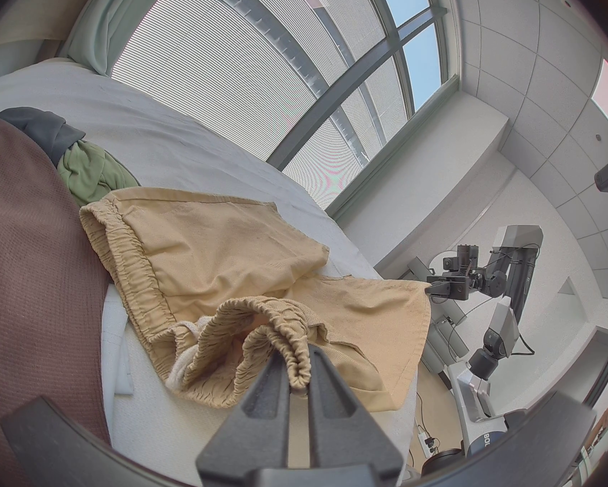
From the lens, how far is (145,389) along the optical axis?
0.257 feet

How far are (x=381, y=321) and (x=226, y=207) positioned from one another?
1.158 feet

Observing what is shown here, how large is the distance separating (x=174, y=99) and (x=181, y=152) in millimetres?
781

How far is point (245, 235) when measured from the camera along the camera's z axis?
293 millimetres

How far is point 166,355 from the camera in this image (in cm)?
10.5

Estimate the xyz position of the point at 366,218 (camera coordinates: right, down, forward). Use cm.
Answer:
(74.4, -29.4, 214.7)

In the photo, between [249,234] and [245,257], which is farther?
[249,234]

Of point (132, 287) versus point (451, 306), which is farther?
point (451, 306)

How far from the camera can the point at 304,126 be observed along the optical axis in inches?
52.84

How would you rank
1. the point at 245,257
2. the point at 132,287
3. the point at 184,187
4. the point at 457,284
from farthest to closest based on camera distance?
the point at 457,284
the point at 184,187
the point at 245,257
the point at 132,287

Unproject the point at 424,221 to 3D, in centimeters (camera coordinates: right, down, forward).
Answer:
(139.6, -26.3, 193.3)

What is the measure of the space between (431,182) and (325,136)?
4.259 feet

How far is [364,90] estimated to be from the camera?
4.389ft

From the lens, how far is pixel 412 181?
6.266ft

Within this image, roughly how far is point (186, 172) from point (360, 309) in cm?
44.7

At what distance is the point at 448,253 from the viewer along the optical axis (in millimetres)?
2196

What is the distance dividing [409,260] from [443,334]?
3.587ft

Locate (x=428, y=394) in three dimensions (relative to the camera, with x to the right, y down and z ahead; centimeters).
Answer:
(135.7, 157.6, 139.4)

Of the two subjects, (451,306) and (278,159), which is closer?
(278,159)

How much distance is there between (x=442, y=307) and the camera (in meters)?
2.01

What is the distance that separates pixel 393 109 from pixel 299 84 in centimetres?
122.5

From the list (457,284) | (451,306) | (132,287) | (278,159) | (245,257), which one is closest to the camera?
(132,287)

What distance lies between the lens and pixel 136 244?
0.12 metres
